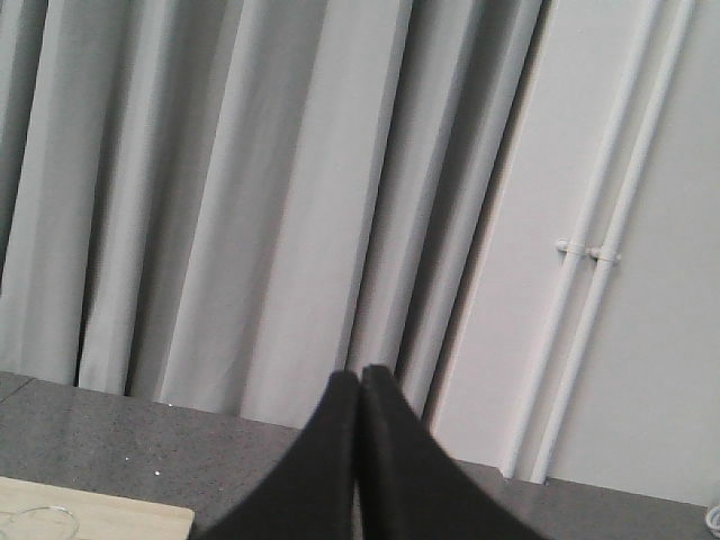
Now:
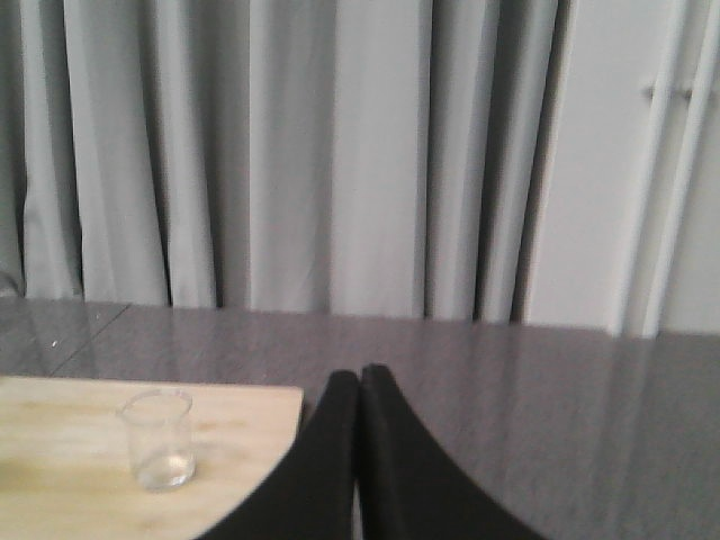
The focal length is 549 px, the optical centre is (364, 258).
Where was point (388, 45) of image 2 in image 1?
[338, 173]
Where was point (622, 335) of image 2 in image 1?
[517, 474]
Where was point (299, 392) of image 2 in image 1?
[191, 513]
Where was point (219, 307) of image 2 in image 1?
[127, 396]
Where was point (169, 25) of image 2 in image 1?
[132, 118]
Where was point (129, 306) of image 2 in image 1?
[31, 380]
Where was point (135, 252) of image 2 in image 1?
[49, 326]
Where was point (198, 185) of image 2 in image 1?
[130, 270]
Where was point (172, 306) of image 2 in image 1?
[77, 387]
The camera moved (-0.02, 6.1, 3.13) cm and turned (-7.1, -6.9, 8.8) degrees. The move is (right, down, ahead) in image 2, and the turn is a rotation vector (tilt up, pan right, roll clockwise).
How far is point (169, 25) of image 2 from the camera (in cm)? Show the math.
Same point in image 1: (132, 118)
Lens distortion: small
With the camera's turn undone = (132, 118) rotated by (7.1, 6.9, -8.8) degrees = (176, 84)
Disparity in y = 84 − 25 = 59 px
Pixels from centre = 84 − 258 = -174 px
Depth = (focal length × move down − pixels from centre × move ahead) ÷ disparity = (549 × 6.1 − (-174) × 3.13) ÷ 59 = (3348.9 − (-544.62)) ÷ 59 = 3893.52 ÷ 59 = 66.0 cm
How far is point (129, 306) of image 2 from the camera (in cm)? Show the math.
Same point in image 1: (31, 380)
Lens distortion: small
With the camera's turn undone = (31, 380) rotated by (7.1, 6.9, -8.8) degrees = (137, 346)
Disparity in y = 346 − 306 = 40 px
Pixels from centre = 346 − 258 = 88 px
Depth = (focal length × move down − pixels from centre × move ahead) ÷ disparity = (549 × 6.1 − 88 × 3.13) ÷ 40 = (3348.9 − 275.44) ÷ 40 = 3073.46 ÷ 40 = 76.8 cm
